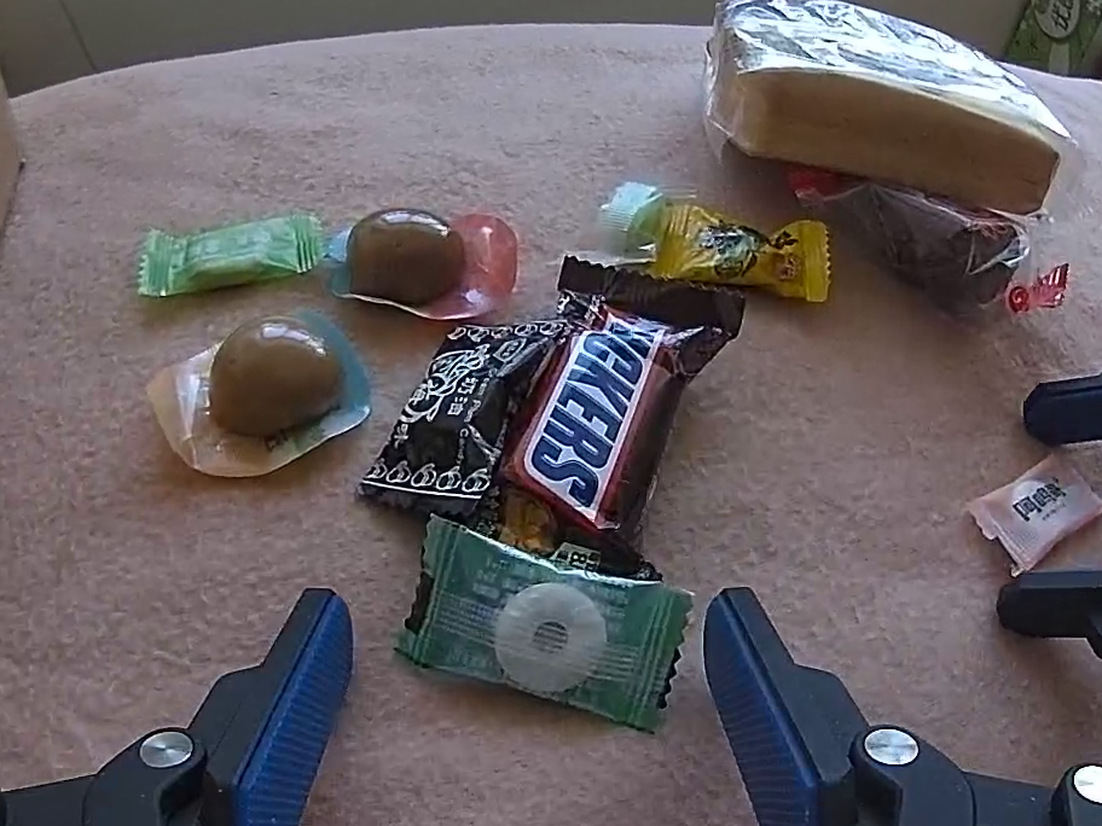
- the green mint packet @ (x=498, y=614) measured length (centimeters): 4.5
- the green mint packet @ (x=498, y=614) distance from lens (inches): 4.6
